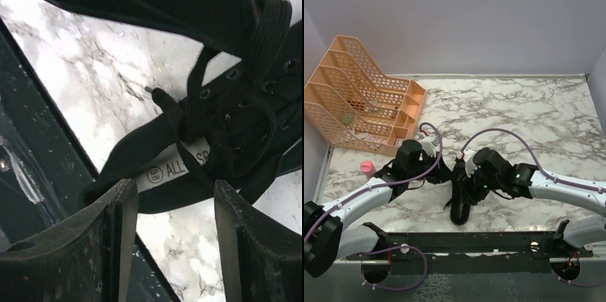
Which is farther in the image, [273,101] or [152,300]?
[152,300]

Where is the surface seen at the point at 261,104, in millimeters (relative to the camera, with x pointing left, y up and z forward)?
(-57, 24, 153)

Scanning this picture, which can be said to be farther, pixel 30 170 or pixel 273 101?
pixel 30 170

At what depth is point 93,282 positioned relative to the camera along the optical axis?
80 millimetres

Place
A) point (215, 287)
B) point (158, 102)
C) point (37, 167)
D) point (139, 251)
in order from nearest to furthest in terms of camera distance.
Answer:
point (158, 102) < point (215, 287) < point (139, 251) < point (37, 167)

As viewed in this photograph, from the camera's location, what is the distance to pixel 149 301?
27.6 cm

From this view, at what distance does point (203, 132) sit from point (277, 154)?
0.047 m

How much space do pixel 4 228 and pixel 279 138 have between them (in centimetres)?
28.4

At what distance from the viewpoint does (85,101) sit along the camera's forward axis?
26.9cm

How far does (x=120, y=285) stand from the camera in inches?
4.28

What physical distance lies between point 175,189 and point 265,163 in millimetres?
57

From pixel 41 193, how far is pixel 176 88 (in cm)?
16.5

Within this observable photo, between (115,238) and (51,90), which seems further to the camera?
(51,90)

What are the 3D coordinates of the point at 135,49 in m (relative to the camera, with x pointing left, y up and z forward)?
(0.011, 0.080, 0.244)

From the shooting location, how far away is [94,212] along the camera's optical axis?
0.103 meters

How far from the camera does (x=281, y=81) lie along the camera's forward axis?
0.521 feet

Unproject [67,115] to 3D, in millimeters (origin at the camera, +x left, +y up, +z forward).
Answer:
(71, 31, 278)

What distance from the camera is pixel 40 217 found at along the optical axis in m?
0.305

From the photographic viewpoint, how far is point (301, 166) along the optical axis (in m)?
0.179

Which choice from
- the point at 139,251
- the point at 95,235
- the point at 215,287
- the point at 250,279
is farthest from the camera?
the point at 139,251

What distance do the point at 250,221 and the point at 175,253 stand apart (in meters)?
0.182

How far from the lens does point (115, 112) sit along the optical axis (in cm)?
25.9

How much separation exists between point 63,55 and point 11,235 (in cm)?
18.6
